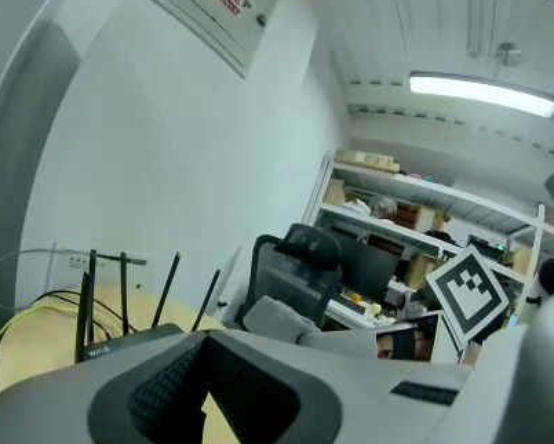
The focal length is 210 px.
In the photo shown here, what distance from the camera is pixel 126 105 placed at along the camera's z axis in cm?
42.5

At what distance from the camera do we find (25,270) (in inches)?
11.02

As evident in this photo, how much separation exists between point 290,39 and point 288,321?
4.382 ft

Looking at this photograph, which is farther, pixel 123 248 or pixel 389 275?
pixel 389 275

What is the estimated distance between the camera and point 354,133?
2872 millimetres

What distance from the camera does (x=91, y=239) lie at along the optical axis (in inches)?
17.23

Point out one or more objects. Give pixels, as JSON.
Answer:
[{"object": "router", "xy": [128, 341]}]

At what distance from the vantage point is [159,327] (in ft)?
1.274

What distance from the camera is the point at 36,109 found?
247mm

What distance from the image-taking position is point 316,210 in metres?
2.215

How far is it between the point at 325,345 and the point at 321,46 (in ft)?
7.808

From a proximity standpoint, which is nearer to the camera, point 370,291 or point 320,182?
point 370,291

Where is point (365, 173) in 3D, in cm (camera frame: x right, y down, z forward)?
(87.8, -46.6, 205.6)

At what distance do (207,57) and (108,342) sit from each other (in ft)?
2.929

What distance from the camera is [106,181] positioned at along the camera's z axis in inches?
17.32

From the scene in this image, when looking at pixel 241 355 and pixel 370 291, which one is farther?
pixel 370 291

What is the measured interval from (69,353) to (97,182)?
0.436 metres

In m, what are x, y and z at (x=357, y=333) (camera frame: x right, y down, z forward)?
(0.075, 0.096, 0.176)
